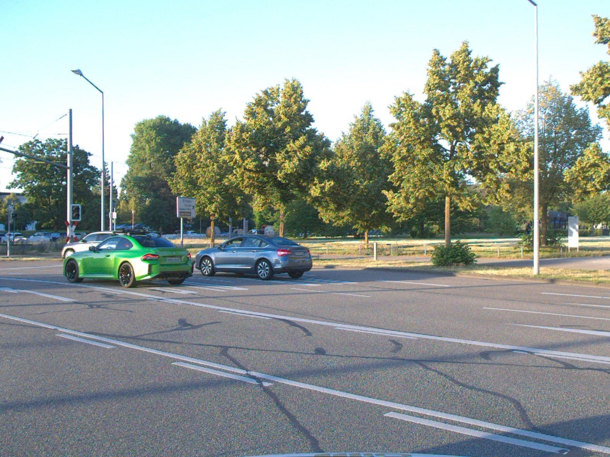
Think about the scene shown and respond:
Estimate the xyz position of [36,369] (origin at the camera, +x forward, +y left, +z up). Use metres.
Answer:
(6.82, 2.91, -1.46)

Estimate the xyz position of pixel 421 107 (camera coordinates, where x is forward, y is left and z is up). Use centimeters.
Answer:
(2694, -512, 508)

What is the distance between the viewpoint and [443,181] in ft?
83.0

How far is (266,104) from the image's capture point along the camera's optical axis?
33555 mm

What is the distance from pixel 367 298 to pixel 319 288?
2826 millimetres

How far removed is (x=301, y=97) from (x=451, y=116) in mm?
10889

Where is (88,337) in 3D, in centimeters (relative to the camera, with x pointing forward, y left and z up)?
(906, 313, -150)

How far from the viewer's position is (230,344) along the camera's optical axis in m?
8.50

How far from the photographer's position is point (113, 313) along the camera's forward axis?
1159 cm

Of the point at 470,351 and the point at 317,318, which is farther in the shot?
the point at 317,318

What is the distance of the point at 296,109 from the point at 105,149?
41.2 feet

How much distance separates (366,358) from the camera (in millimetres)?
7441

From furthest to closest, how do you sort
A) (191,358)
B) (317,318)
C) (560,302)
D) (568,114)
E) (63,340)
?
(568,114) > (560,302) > (317,318) > (63,340) > (191,358)

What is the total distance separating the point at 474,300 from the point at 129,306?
7.76 meters

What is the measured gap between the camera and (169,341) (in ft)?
28.6

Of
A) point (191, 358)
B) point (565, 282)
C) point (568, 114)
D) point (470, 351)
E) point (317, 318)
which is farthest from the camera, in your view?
point (568, 114)

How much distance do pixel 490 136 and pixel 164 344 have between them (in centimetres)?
1969

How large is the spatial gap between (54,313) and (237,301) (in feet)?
12.8

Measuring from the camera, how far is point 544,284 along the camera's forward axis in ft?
63.7

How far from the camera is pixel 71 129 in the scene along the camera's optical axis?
37752mm

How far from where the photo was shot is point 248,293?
15836 mm

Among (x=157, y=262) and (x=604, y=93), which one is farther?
(x=604, y=93)
